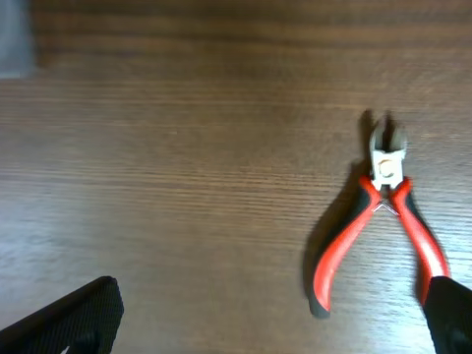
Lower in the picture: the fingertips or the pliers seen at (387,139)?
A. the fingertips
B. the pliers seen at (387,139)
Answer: A
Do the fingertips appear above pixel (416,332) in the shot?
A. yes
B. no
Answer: A
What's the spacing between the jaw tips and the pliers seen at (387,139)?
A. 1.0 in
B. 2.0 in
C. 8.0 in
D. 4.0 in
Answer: D
